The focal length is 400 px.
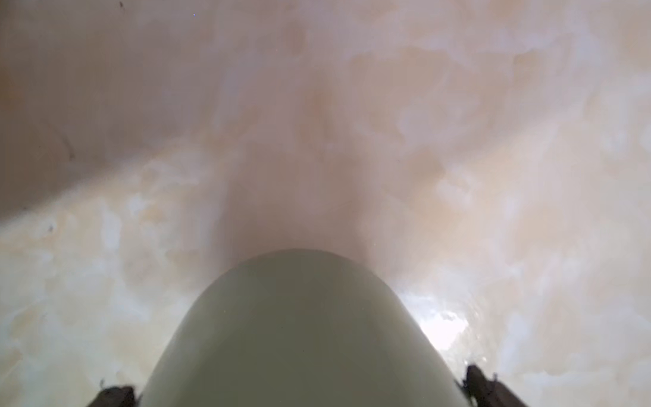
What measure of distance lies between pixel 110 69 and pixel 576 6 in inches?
6.41

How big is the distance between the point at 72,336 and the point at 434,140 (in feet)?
0.505

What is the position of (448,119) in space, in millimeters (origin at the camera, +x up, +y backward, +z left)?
(28, -146, -43)

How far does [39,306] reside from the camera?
0.146 meters

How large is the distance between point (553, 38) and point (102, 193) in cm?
16.8

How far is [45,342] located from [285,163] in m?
0.114

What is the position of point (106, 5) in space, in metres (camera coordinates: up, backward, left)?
(0.063, -0.128, 0.074)

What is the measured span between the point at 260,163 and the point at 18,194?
0.090m

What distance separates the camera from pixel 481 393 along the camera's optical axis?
9.7 centimetres

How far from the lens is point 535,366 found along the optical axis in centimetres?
16.8

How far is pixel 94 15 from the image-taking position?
0.128m

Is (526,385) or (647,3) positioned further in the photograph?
(526,385)

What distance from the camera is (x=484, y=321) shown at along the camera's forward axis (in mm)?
162

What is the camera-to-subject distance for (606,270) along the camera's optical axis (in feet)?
0.534

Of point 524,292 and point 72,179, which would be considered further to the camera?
point 524,292

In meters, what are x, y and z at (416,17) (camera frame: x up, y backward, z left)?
(0.060, -0.138, -0.031)

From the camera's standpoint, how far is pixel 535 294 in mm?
162

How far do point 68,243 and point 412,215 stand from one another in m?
0.129

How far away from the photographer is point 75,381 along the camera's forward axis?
0.501 feet

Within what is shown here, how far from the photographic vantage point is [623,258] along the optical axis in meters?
0.162
